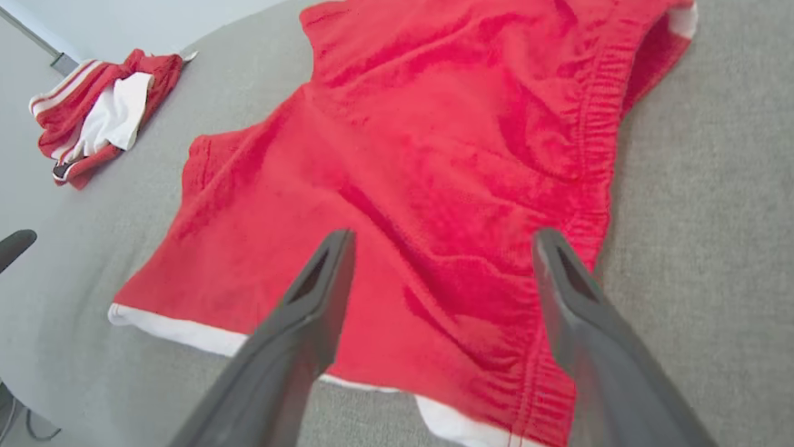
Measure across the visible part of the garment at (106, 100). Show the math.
Real size ~ 15.4 cm
Opposite edges: (44, 154), (160, 56)
Size in the image = sqrt((160 - 44)**2 + (154 - 56)**2) = 152 px
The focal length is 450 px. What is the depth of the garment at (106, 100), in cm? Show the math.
Depth = focal length * real size / size in the image = 450 * 15.4 / 152 = 45.6 cm
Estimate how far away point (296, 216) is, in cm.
24.0
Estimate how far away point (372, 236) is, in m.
0.195
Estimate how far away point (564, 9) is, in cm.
20.7
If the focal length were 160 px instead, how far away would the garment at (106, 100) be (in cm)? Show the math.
Depth = focal length * real size / size in the image = 160 * 15.4 / 152 = 16.2 cm
